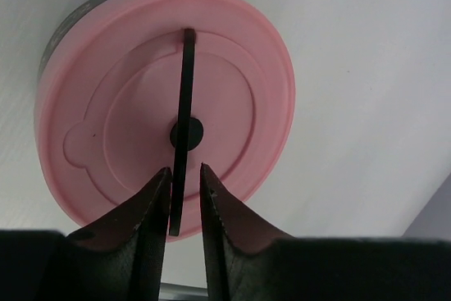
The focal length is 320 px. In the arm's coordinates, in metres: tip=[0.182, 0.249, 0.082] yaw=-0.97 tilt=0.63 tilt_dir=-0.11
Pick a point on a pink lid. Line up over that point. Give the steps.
Pink lid: at (109, 89)
Spot straight below the gripper: (133, 115)
Offset right in the image: about -0.028 m
Offset up in the image: about 0.040 m
Image right, in the arm's axes = (cos(yaw), sin(yaw)) = (cos(-0.97), sin(-0.97)) = (0.565, -0.825)
Image up, in the arm's axes = (-sin(yaw), cos(yaw)) = (0.825, 0.565)
Move = offset right * image right + offset up * image up = -0.028 * (0.565, -0.825) + 0.040 * (0.825, 0.565) = (0.017, 0.046) m
Goal = tip + move = (0.182, 0.249) + (0.017, 0.046) = (0.199, 0.295) m
Distance to move = sqrt(0.017^2 + 0.046^2) = 0.049 m
Lined up before moving (within 0.02 m)? 0.049 >= 0.02, so no
